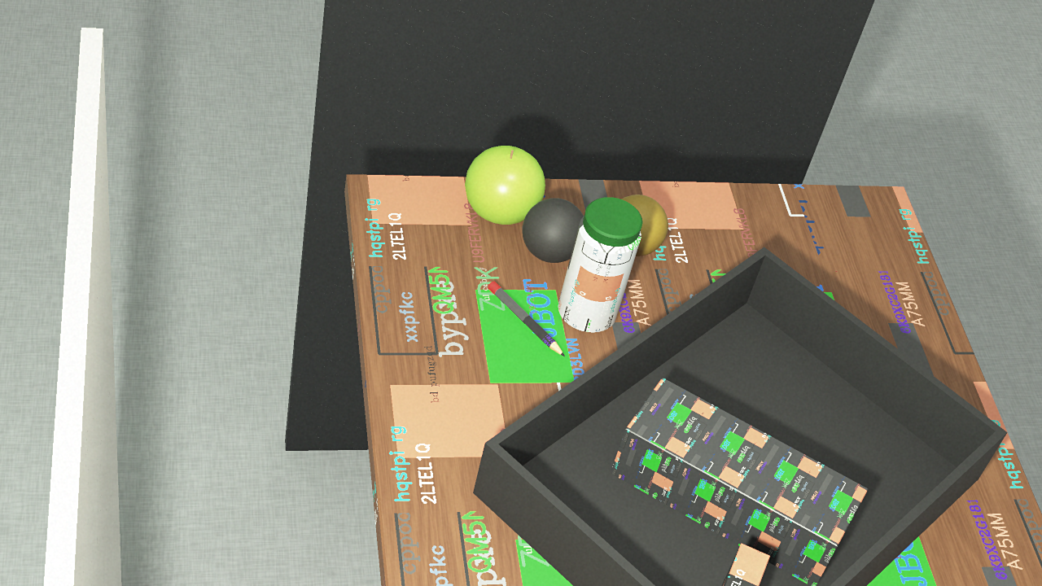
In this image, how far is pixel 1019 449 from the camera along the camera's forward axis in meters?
2.708

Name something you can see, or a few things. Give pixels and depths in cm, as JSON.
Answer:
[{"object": "ball", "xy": [551, 229], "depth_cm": 162.7}, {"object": "pencil", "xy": [524, 317], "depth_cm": 160.5}]

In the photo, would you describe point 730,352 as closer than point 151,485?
Yes

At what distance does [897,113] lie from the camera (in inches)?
129.02

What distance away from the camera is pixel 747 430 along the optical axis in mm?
1470

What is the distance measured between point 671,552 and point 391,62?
2.476ft

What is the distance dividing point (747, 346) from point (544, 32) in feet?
1.663

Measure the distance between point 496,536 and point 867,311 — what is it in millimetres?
511

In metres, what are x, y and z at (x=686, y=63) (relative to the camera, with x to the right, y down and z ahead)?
(0.204, -0.284, 1.991)

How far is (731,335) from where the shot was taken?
64.65 inches

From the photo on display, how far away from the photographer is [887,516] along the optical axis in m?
1.516

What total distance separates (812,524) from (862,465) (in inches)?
6.54

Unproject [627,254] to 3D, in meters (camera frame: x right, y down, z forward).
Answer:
(0.101, -0.037, 1.535)

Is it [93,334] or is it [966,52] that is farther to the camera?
[966,52]

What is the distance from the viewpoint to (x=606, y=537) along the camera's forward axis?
1.448 m

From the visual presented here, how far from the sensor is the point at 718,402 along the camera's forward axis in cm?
157.8

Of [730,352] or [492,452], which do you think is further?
[730,352]

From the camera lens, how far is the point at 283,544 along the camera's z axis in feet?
7.706
